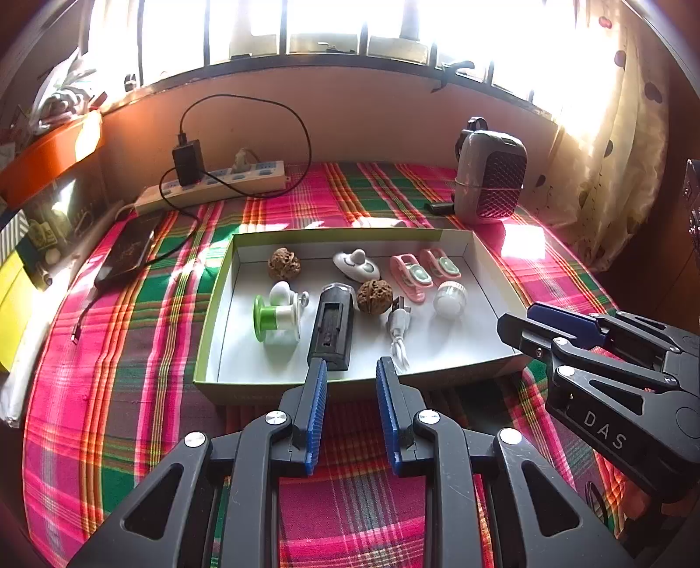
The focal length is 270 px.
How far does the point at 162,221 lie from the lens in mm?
315

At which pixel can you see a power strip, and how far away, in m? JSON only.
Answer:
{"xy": [216, 187], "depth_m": 0.338}

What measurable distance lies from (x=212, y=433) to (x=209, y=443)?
0.333 feet

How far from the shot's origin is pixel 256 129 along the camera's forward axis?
0.397 meters

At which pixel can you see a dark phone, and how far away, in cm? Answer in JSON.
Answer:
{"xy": [127, 251], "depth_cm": 24.6}

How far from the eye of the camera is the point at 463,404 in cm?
16.8

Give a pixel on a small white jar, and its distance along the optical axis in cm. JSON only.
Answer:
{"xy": [450, 299], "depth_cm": 20.6}

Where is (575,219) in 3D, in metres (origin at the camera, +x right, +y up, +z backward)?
(0.602, 0.206, -0.510)

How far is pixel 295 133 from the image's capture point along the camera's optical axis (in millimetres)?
419

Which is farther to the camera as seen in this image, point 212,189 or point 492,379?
point 212,189

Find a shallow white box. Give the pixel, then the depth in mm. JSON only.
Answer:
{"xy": [460, 350], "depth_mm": 199}

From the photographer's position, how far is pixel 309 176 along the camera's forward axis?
41.5cm

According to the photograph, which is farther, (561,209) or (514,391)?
(561,209)

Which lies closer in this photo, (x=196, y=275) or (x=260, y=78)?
(x=196, y=275)

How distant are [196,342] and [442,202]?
1.177 feet

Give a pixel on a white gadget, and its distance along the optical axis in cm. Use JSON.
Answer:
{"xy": [357, 266], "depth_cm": 22.4}

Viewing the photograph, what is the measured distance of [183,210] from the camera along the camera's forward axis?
13.01 inches

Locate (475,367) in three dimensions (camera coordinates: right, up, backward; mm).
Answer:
(80, -44, -154)

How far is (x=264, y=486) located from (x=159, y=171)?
1.858 feet

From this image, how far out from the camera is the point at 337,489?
0.419ft

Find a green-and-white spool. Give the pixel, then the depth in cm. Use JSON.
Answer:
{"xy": [275, 316], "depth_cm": 17.9}

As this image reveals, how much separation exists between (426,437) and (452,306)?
0.498 ft

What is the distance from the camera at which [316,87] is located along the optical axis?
1.188ft
